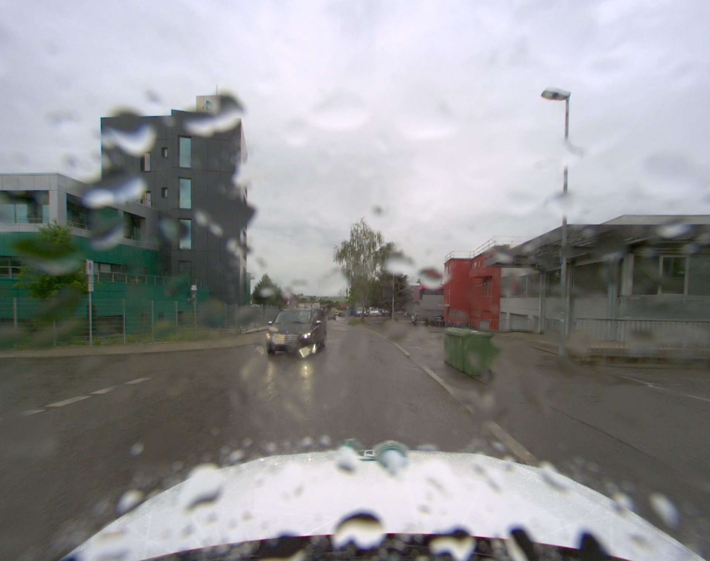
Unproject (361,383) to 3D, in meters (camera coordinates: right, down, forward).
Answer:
(0.15, 2.28, 8.00)

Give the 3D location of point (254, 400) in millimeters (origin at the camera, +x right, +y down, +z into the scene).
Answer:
(-1789, 2117, 6368)

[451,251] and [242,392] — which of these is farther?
[451,251]

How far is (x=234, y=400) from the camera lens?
21.5ft

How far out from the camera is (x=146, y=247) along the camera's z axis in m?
36.8

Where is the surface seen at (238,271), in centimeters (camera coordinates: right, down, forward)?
(-1195, -77, 3821)

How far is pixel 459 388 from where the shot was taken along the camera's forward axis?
7.06m

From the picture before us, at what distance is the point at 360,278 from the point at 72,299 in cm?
3256

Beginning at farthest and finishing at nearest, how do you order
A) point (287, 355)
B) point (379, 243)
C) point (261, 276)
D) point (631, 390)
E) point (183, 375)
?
1. point (261, 276)
2. point (379, 243)
3. point (287, 355)
4. point (183, 375)
5. point (631, 390)

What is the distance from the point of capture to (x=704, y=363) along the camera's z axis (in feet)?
33.5

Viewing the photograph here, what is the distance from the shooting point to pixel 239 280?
38.2 m

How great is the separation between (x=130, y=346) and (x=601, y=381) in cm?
1820

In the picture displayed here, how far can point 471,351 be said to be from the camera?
864cm

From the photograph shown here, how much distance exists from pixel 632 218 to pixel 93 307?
27836 millimetres

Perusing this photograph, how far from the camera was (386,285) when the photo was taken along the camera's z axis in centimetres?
5056

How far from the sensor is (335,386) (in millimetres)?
7683

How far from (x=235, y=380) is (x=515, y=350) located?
10973 millimetres

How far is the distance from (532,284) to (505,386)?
2556cm

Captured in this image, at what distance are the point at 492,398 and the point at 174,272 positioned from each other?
37080 millimetres

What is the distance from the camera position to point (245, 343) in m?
19.5

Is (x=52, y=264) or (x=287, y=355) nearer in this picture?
(x=287, y=355)

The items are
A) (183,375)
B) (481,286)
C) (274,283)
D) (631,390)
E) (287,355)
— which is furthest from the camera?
(274,283)

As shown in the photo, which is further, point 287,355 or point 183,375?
point 287,355
